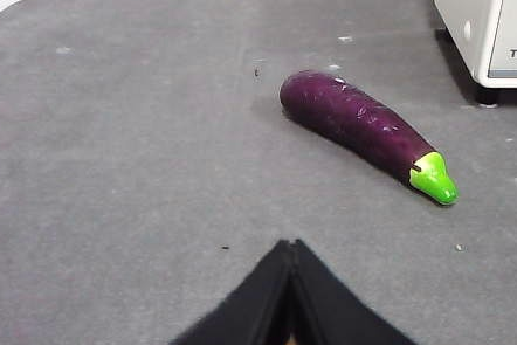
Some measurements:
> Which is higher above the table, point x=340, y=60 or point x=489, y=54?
point x=489, y=54
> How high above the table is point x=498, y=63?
1.7 inches
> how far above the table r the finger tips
4.7 inches
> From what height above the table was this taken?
8.3 inches
